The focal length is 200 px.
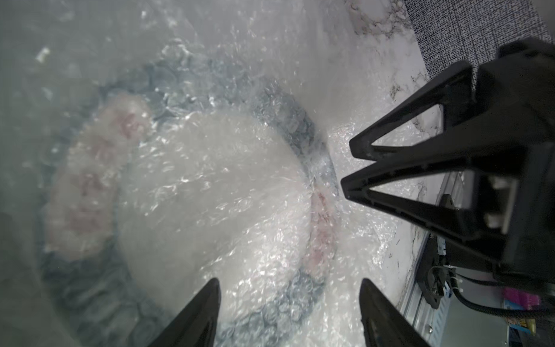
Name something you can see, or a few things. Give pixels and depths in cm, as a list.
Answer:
- wrapped plate [204, 191]: 13.3 cm

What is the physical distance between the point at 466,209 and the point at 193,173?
0.148 meters

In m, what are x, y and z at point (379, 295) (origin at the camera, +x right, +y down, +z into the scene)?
(0.039, 0.043, 0.075)

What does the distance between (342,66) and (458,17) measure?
1.202 feet

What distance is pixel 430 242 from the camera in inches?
12.36

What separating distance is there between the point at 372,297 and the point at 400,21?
1.493ft

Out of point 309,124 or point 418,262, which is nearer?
point 309,124

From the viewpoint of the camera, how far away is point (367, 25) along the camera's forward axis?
285 mm

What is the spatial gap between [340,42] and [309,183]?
0.568 ft

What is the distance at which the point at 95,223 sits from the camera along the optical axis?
10.4cm

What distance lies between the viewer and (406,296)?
269 millimetres

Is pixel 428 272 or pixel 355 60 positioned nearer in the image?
pixel 355 60

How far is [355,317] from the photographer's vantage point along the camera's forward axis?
7.6cm

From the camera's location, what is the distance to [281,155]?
173mm

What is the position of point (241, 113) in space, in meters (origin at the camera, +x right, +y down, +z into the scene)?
(-0.027, -0.043, 0.155)

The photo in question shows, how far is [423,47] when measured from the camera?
0.443 m

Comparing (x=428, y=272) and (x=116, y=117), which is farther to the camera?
(x=428, y=272)

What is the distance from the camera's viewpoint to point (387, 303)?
0.231 feet
